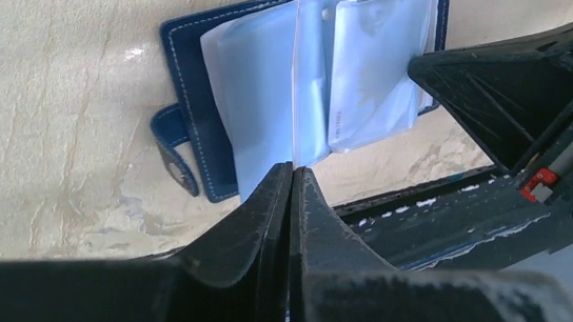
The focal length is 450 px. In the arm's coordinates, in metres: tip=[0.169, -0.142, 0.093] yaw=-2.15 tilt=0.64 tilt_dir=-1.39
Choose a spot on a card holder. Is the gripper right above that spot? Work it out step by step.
Card holder: pixel (222, 100)
Where the gripper would land: (217, 87)
Error right in the image: about 0.003 m
Error up in the image: about -0.008 m
Image right, in the arm's axes = (cos(yaw), sin(yaw)) = (cos(-2.15), sin(-2.15)) = (-0.547, -0.837)
Image up, in the arm's axes = (-sin(yaw), cos(yaw)) = (0.837, -0.547)
Move = error right * image right + error up * image up = 0.003 * (-0.547, -0.837) + (-0.008) * (0.837, -0.547) = (-0.008, 0.002) m
Goal = tip + move = (0.169, -0.142) + (-0.008, 0.002) = (0.161, -0.140) m
Distance to move = sqrt((-0.008)^2 + 0.002^2) = 0.008 m
Lined up (within 0.02 m)? 0.008 < 0.02, so yes
